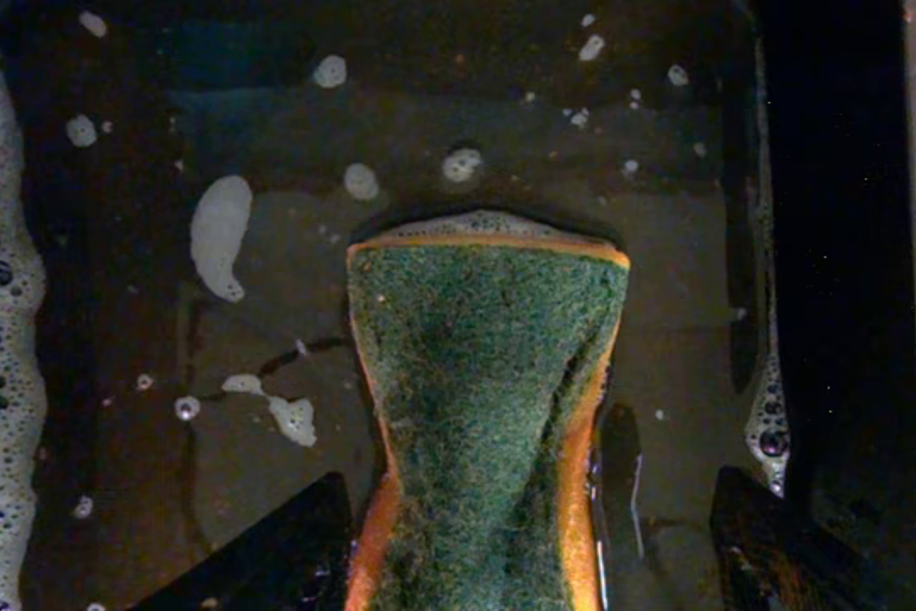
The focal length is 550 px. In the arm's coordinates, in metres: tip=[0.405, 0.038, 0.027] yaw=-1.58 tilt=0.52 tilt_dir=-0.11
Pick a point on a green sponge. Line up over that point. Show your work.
Green sponge: pixel (484, 391)
Going straight down, the gripper lands at: (529, 494)
Offset right in the image ≈ -0.008 m
Offset up in the image ≈ 0.019 m
Image right, in the arm's axes = (cos(yaw), sin(yaw)) = (cos(-1.58), sin(-1.58)) = (-0.009, -1.000)
Image up, in the arm's axes = (-sin(yaw), cos(yaw)) = (1.000, -0.009)
Move = offset right × image right + offset up × image up = -0.008 × (-0.009, -1.000) + 0.019 × (1.000, -0.009) = (0.019, 0.008) m
New position = tip + move = (0.405, 0.038) + (0.019, 0.008) = (0.424, 0.046) m
Length of the move = √(0.019² + 0.008²) = 0.021 m
Lined up to begin with (within 0.02 m)? 0.021 ≥ 0.02, so no
